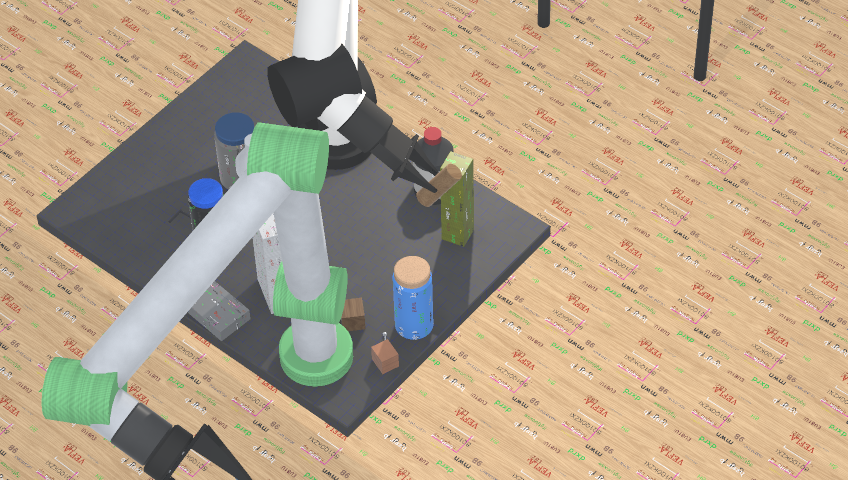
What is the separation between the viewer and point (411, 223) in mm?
3963

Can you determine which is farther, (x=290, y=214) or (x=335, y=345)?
(x=335, y=345)

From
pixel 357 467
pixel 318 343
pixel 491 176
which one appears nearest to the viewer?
pixel 318 343

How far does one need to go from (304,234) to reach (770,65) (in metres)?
1.995

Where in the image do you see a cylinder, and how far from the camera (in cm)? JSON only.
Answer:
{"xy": [440, 184], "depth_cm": 364.4}

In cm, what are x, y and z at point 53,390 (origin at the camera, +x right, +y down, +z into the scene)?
(-52.4, 21.3, 329.0)

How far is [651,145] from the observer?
5.021 meters

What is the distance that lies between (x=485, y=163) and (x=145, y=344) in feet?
5.912

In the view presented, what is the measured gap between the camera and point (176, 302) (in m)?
3.303

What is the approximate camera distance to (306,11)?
3.576 m

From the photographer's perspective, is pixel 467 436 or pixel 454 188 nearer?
pixel 454 188

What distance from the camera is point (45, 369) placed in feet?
15.354

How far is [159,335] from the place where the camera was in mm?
3312

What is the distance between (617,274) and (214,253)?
5.429 ft

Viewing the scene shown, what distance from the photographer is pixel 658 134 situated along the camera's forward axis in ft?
16.538

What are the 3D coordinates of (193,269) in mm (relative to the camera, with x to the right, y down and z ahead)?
(-327, 42, 3299)

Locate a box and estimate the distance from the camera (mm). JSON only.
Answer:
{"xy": [458, 202], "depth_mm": 3842}

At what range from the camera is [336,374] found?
374.3 centimetres

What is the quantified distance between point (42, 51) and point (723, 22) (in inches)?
60.51
